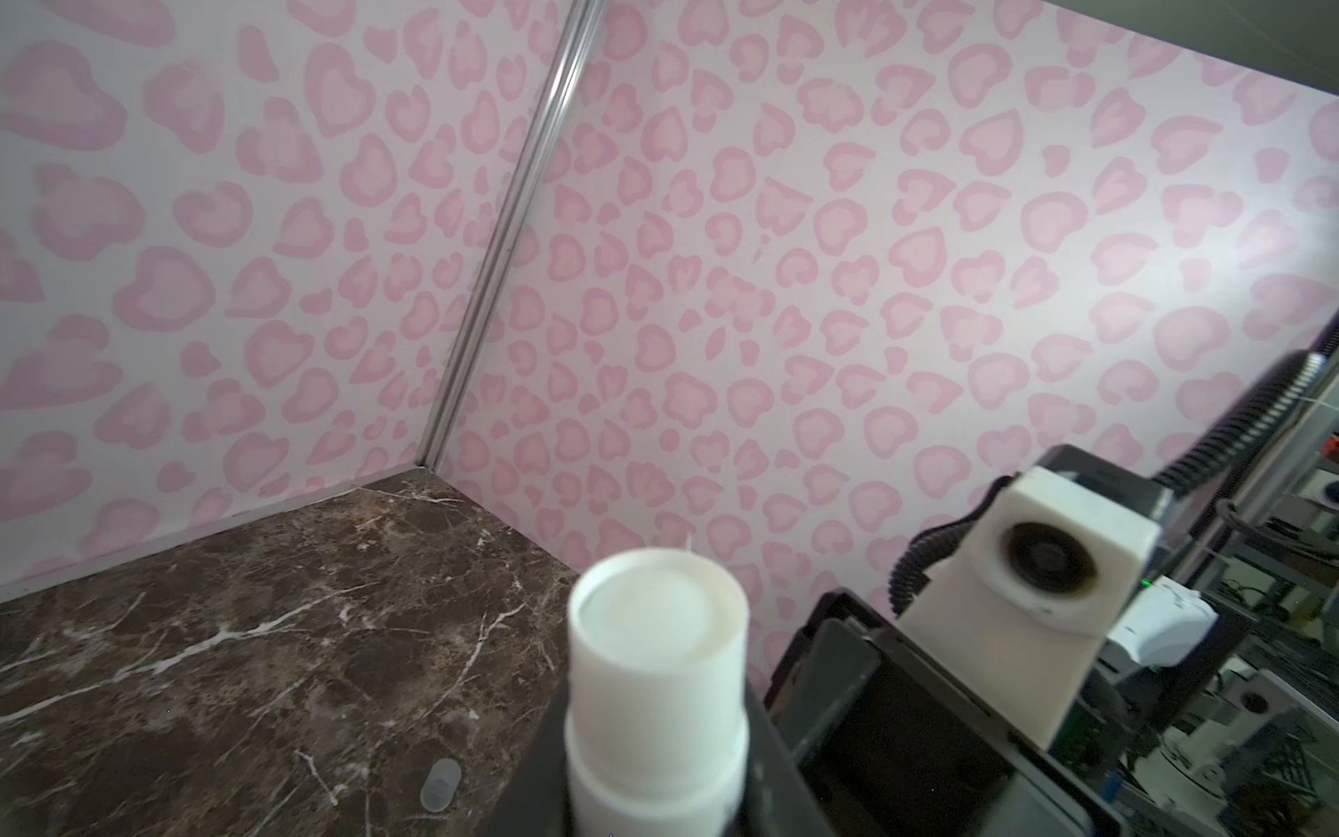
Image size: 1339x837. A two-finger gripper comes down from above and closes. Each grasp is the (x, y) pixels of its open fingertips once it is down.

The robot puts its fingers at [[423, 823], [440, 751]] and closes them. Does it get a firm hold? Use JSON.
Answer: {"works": true}

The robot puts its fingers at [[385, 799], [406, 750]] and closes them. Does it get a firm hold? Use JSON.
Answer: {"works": false, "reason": "misses"}

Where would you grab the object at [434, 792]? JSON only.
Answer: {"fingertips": [[432, 828], [445, 751]]}

